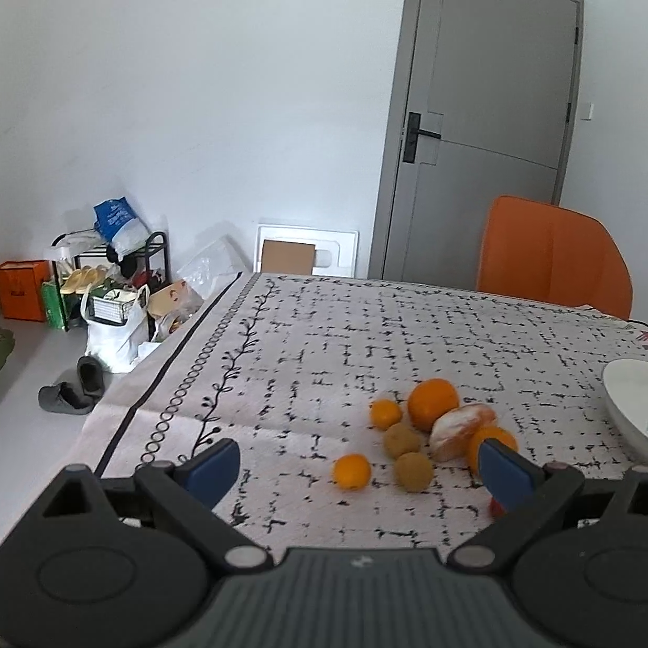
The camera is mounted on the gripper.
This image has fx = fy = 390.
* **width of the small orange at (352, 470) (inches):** 1.0
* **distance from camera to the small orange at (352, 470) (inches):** 9.5
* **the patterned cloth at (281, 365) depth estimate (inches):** 14.2
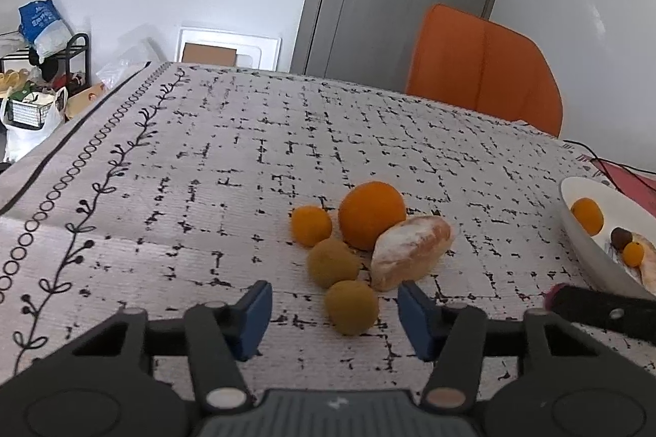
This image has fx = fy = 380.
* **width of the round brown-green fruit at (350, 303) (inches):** 1.0
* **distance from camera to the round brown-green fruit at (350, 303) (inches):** 6.9
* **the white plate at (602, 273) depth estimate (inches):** 9.5
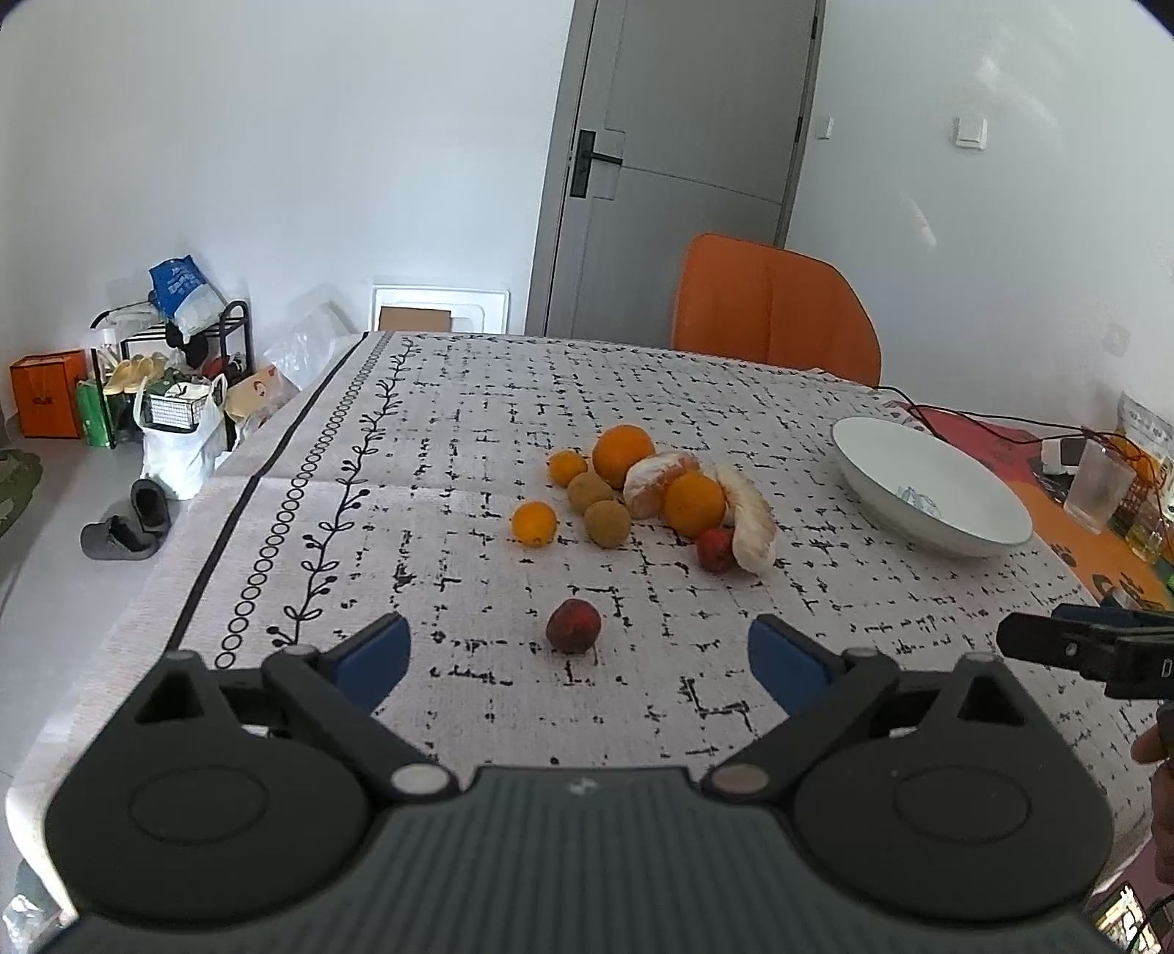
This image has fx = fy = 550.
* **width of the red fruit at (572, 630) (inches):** 0.9
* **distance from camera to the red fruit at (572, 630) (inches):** 9.0
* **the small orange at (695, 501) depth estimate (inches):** 12.6
